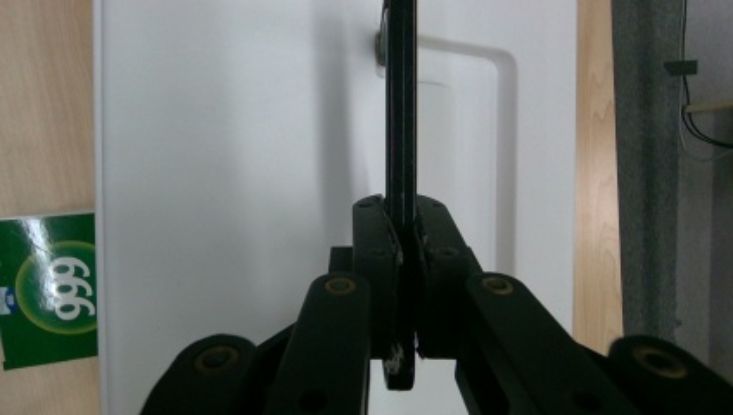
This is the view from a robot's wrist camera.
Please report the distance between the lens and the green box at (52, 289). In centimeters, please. approximately 21.1 cm
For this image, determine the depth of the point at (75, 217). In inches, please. approximately 8.3 in
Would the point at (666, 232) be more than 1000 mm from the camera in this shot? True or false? true
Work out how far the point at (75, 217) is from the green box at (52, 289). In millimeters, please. approximately 43 mm
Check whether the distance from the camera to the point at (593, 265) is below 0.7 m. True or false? true
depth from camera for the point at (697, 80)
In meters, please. approximately 1.239 m
